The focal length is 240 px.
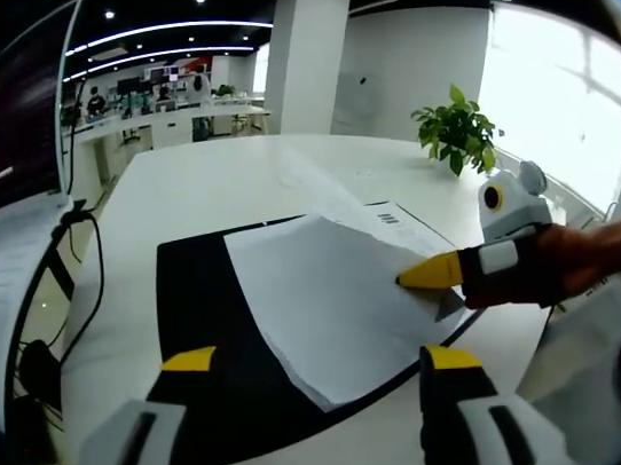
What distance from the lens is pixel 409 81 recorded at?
2326 mm

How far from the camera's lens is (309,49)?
7.359 ft

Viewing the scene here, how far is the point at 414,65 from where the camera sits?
7.204 feet

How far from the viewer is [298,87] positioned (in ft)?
8.17

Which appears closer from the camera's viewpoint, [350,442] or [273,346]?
[350,442]

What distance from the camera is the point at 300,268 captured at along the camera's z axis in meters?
0.32

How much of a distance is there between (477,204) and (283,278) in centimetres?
67.9

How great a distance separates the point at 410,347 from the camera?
221mm

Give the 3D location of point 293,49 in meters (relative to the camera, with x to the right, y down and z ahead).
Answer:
(-0.211, -2.088, 2.173)

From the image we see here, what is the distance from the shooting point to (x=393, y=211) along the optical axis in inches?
19.18

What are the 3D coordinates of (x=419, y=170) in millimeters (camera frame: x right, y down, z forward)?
(420, -245, 844)

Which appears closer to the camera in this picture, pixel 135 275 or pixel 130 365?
pixel 130 365

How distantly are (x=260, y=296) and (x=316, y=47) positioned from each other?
302.4cm

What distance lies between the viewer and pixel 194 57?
195.60 inches

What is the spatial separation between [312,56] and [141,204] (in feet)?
9.14

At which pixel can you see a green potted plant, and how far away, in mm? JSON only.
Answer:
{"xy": [457, 131], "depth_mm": 757}

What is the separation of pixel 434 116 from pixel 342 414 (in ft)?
3.48

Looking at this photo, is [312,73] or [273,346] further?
[312,73]
